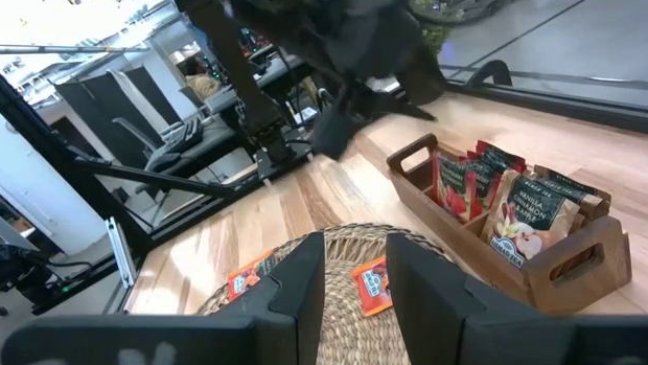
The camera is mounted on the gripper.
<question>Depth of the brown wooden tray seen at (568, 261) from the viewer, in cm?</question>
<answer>It's roughly 21.9 cm from the lens.</answer>
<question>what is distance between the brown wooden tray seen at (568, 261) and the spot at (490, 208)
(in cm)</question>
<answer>About 8.1 cm apart.</answer>
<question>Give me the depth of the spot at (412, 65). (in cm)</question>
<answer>It's 62.1 cm away.</answer>
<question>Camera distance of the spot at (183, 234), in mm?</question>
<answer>Maybe 710 mm.</answer>
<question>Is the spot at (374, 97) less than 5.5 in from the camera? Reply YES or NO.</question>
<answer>NO</answer>
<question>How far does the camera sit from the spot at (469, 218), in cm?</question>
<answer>The camera is 30.5 cm from the spot at (469, 218).</answer>
